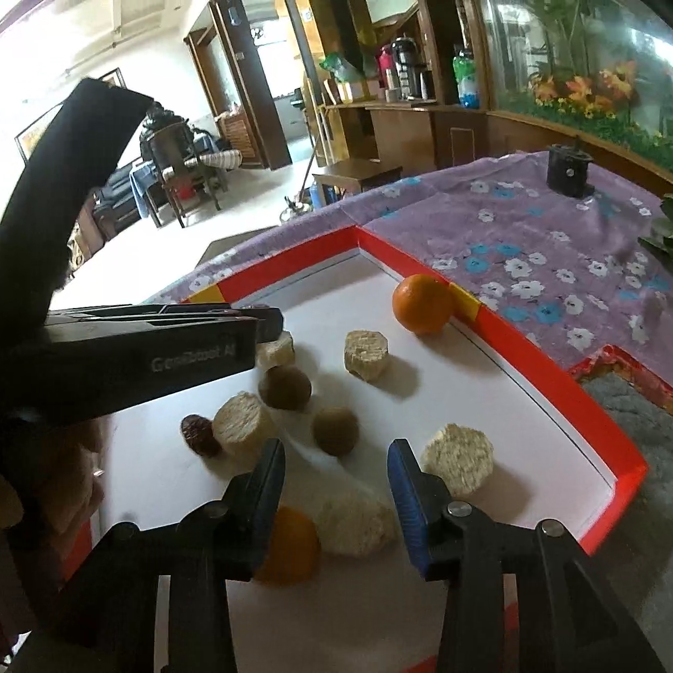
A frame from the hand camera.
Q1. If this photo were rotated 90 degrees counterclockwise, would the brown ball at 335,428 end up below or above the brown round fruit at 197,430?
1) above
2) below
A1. 1) above

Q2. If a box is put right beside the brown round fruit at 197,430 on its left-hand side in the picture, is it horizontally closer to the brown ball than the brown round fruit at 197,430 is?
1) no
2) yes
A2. 1) no

